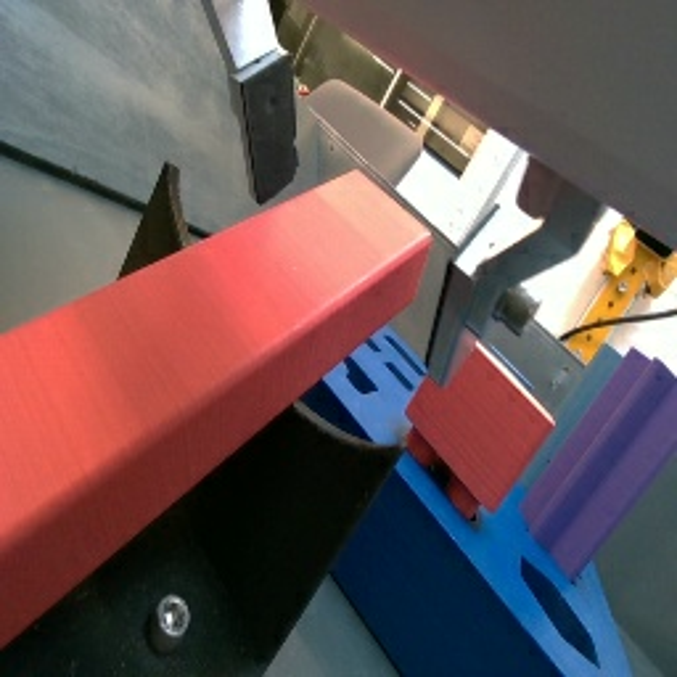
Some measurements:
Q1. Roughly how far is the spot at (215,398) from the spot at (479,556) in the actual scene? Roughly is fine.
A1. 13cm

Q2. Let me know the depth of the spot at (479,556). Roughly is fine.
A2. 17cm

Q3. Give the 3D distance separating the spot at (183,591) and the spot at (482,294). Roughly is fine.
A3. 11cm

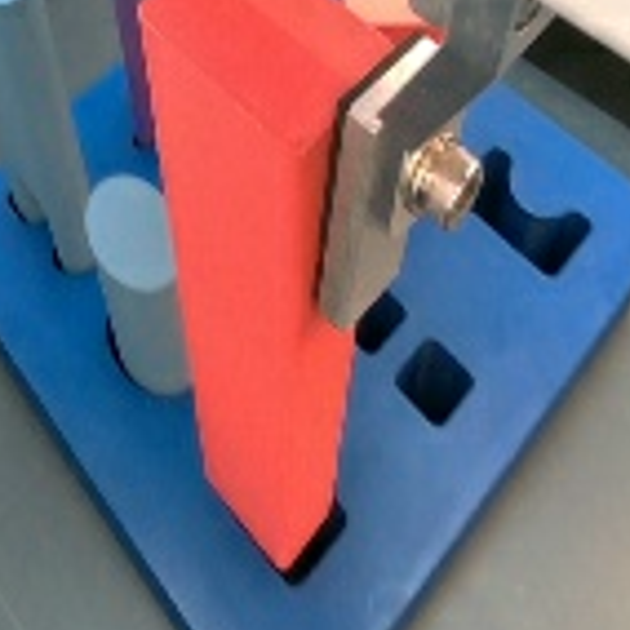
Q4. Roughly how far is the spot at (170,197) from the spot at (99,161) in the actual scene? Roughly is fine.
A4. 17cm

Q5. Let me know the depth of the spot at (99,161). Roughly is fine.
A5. 31cm

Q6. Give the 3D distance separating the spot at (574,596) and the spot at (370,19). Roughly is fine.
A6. 19cm

